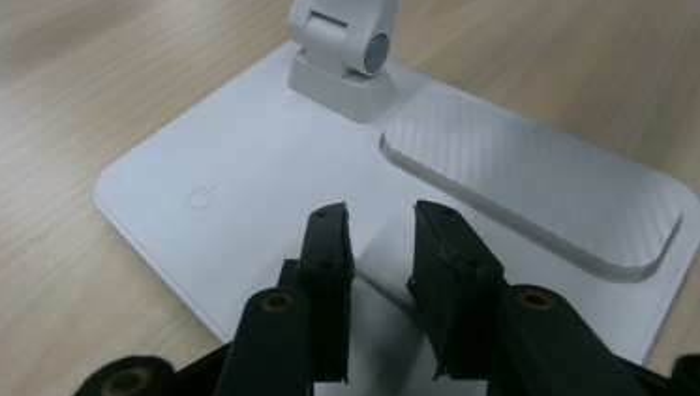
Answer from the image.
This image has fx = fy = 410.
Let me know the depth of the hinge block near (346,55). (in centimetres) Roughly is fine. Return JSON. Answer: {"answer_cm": 14}
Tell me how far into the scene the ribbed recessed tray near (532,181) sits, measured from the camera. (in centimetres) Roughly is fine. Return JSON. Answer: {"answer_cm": 12}
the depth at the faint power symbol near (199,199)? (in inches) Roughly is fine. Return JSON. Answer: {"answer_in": 5}
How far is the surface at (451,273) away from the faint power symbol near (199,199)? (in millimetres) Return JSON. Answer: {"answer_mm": 95}
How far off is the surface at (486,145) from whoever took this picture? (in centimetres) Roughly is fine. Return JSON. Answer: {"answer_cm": 13}
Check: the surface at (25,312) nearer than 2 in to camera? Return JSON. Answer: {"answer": false}
